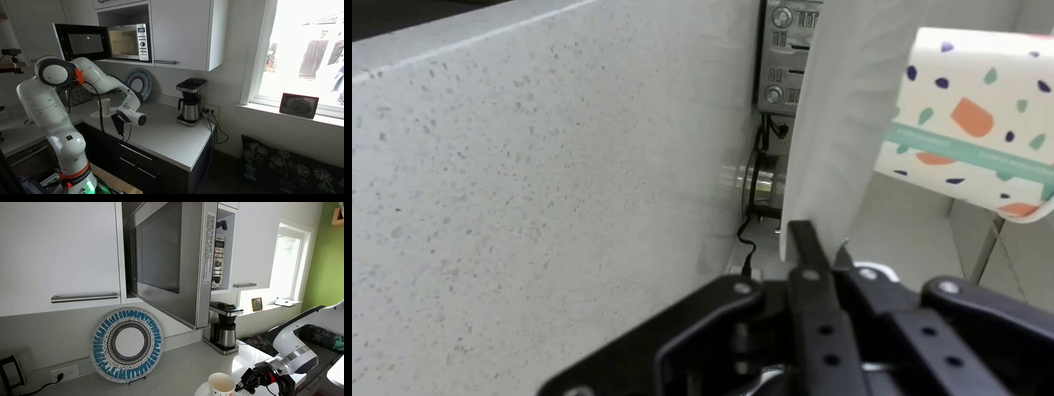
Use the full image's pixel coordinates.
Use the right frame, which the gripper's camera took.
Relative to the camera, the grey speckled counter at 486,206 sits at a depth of 24 centimetres.
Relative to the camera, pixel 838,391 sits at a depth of 8 centimetres.
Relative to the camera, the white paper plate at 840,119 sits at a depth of 14 centimetres.
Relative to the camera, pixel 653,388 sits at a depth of 9 centimetres.
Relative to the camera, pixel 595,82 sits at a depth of 33 centimetres.
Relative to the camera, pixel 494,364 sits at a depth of 27 centimetres.
